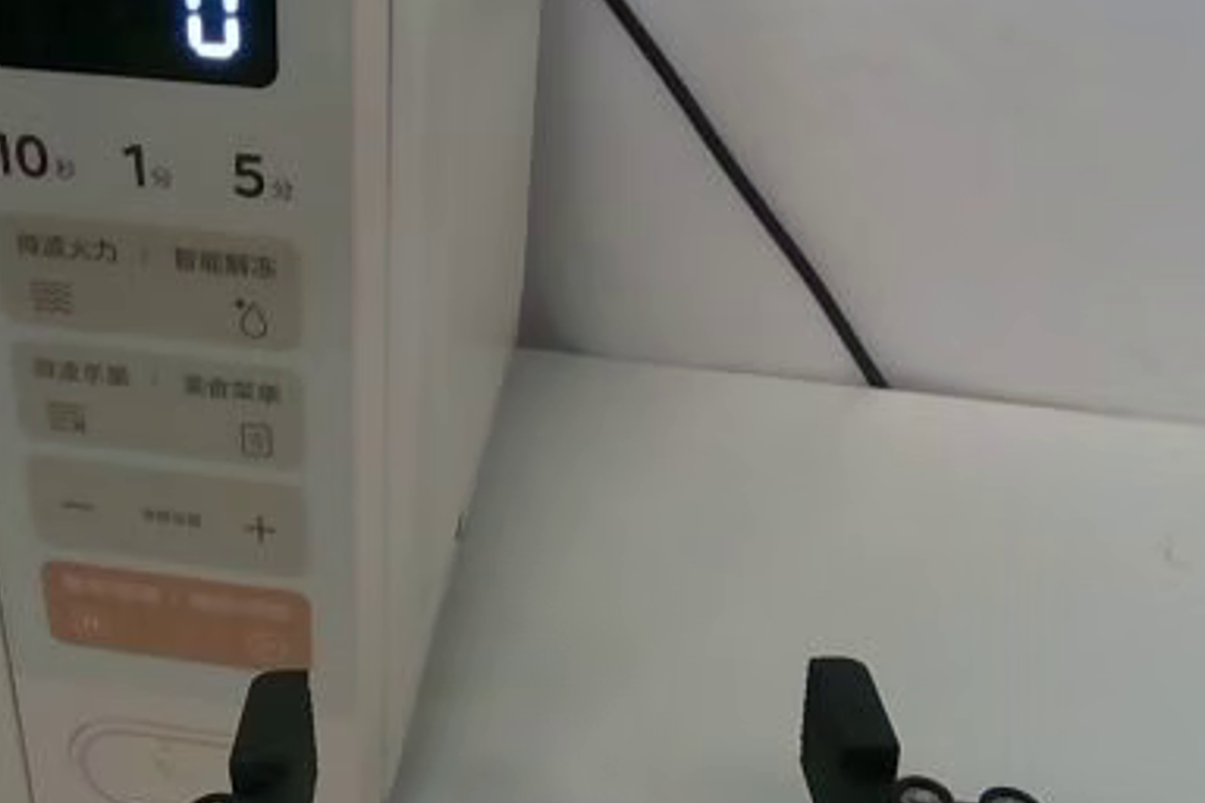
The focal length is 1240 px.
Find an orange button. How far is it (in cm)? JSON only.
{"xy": [101, 606], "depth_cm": 26.5}
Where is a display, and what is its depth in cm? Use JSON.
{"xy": [108, 4], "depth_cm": 20.6}
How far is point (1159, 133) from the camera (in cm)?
48.3
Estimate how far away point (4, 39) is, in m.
0.211
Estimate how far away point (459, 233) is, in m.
0.318
